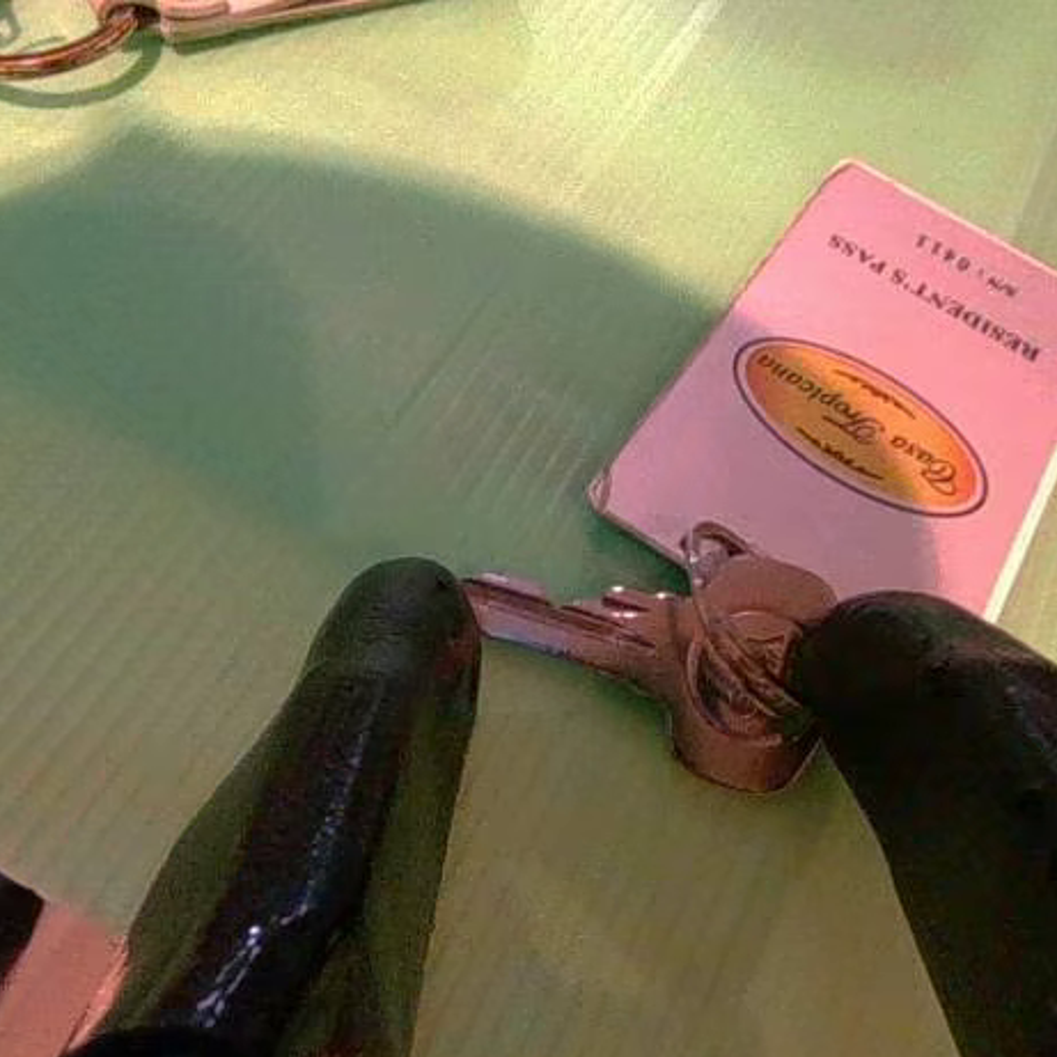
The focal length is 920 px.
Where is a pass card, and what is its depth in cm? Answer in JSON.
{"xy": [863, 418], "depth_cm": 12.6}
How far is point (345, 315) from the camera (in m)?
0.124
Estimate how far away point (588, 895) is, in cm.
9.5
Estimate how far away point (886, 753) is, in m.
0.089
